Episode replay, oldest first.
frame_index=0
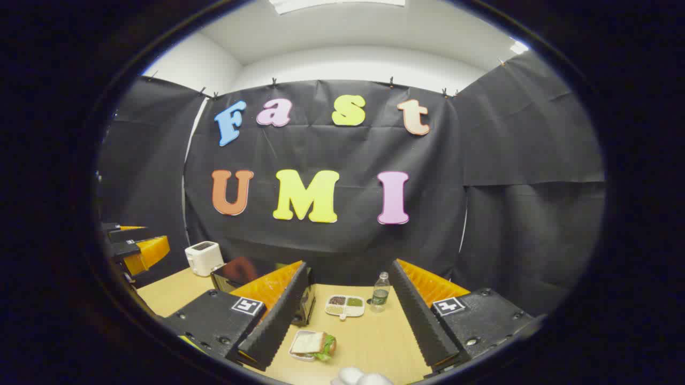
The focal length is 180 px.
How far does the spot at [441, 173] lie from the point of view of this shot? 828 mm
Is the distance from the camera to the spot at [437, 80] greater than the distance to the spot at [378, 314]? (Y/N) Y
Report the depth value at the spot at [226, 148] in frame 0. 842 mm
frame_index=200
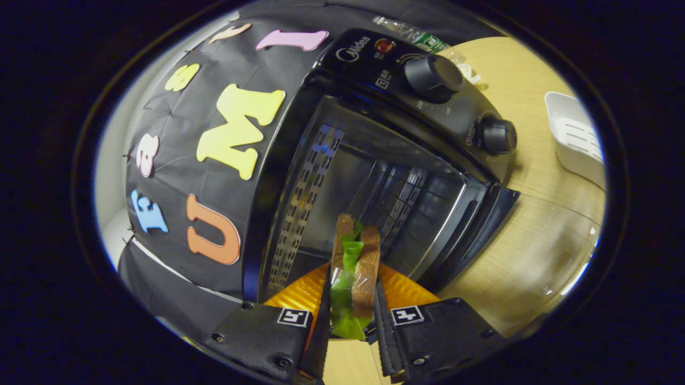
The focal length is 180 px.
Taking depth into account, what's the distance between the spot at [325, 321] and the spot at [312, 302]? 17 mm
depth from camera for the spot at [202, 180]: 472 mm
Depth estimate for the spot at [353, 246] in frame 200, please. 112 mm
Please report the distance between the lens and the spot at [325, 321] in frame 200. 61 mm
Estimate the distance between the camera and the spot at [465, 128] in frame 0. 745 mm
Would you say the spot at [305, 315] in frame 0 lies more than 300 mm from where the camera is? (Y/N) Y
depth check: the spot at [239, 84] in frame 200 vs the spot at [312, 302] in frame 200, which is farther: the spot at [239, 84] in frame 200
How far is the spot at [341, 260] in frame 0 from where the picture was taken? 856 mm
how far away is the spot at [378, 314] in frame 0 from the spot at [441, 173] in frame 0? 840 mm
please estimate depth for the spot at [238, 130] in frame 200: 455 mm
